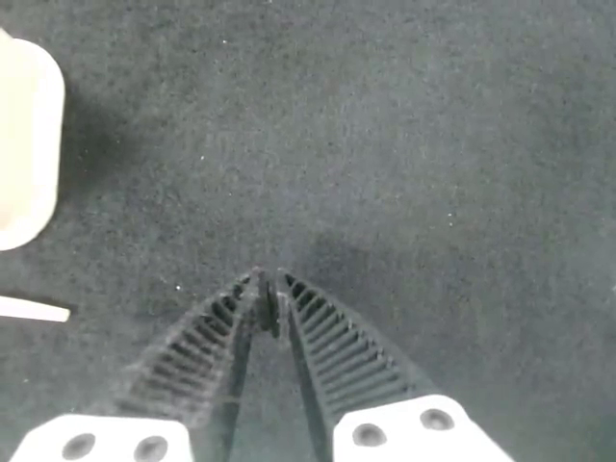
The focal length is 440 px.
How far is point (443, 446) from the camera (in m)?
0.08
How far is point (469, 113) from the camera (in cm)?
15.3
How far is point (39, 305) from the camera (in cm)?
13.9
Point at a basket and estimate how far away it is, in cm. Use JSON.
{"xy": [24, 144], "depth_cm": 14.3}
